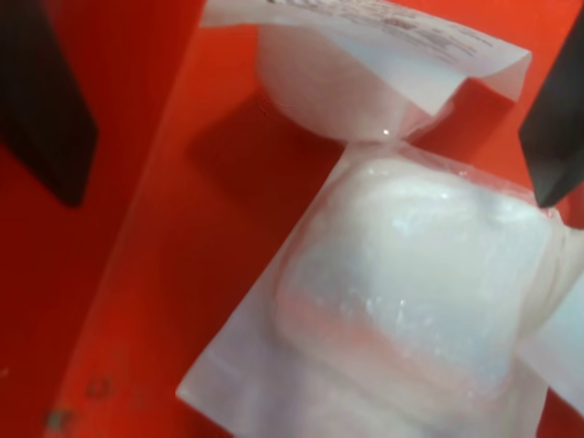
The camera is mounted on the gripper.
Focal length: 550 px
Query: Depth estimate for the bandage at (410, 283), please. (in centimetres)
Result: 10.9 cm
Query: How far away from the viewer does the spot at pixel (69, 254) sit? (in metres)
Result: 0.127 m
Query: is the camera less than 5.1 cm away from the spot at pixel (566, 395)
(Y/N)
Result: N
